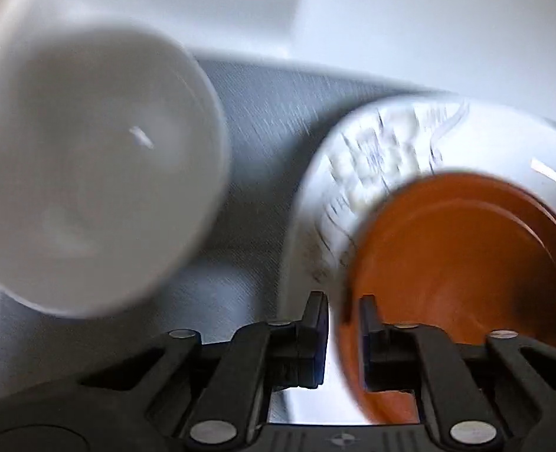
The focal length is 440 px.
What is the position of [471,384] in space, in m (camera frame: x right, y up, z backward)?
(0.034, -0.030, -0.072)

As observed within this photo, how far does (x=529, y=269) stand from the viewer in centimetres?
18.8

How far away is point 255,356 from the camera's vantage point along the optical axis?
0.090 meters

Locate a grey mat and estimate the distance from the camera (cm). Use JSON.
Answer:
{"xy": [267, 101], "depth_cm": 22.6}

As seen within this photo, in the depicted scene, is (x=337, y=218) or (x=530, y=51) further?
(x=530, y=51)

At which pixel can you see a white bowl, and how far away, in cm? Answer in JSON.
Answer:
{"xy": [95, 172], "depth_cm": 19.5}

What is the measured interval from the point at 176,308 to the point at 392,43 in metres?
0.197

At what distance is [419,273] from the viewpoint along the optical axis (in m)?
0.180

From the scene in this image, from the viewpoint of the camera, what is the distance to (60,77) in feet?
0.555

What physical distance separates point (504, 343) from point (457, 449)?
38mm

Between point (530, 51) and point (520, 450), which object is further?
point (530, 51)

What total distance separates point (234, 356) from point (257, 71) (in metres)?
0.176

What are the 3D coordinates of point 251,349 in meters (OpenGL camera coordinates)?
(-0.006, -0.026, -0.093)

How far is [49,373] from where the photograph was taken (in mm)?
185

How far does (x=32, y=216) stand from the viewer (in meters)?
0.162

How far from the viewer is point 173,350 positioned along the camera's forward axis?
9.2 centimetres

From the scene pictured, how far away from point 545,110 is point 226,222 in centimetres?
22.4

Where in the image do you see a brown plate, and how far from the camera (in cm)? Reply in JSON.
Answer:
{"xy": [473, 272], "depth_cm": 18.4}

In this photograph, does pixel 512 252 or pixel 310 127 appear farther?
pixel 310 127

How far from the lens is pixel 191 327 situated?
0.198 metres
